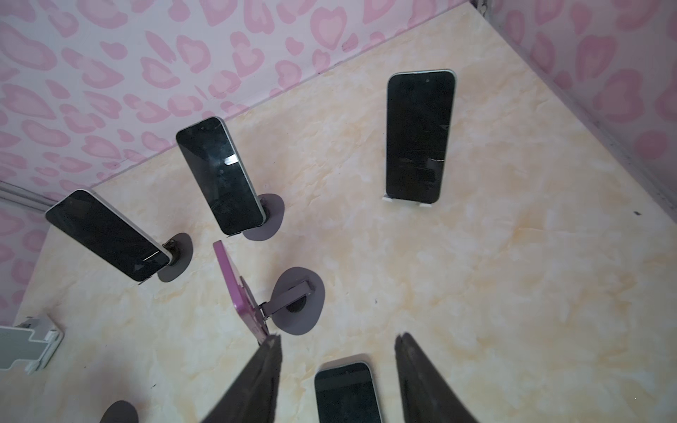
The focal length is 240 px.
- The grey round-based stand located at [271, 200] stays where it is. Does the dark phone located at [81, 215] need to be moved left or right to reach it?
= right
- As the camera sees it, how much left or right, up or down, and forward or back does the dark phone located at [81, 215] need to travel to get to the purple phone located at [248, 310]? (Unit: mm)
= right: 278 / down: 71 / back: 132
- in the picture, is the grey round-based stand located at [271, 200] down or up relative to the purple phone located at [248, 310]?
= up
